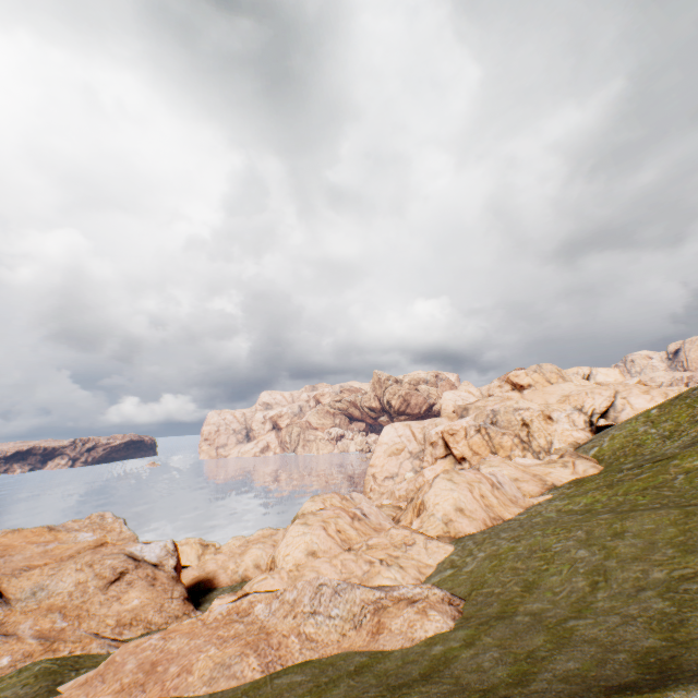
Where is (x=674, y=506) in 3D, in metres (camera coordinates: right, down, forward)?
(20.96, 10.15, 22.47)

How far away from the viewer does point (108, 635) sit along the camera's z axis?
24.1m

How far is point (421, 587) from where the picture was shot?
60.8 feet

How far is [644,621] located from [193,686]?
16.8 meters

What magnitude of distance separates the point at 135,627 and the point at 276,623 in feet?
52.9

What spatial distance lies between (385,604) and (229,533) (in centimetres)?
6528

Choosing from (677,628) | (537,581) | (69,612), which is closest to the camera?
(677,628)

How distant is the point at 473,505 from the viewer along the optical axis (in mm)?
34781

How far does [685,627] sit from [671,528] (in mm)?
11585

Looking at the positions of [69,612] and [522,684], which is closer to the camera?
[522,684]

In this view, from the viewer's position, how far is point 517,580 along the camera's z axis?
18.9m

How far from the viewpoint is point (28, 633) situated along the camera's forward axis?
72.2ft

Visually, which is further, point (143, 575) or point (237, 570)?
point (237, 570)

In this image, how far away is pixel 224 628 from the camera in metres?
17.2

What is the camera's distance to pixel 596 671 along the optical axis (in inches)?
338

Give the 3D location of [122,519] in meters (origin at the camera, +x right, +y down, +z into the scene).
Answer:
(-38.46, 29.01, 59.31)

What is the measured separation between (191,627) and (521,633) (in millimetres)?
15500

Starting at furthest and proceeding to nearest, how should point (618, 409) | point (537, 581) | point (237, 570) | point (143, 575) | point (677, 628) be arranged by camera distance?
point (618, 409) → point (237, 570) → point (143, 575) → point (537, 581) → point (677, 628)

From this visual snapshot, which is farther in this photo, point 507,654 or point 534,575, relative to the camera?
point 534,575

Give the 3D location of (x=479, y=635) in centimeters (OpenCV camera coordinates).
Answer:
(505, 1109, 1352)

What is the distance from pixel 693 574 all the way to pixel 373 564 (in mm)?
17221

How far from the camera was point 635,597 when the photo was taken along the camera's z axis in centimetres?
1334

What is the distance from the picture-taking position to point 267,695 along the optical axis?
1231cm
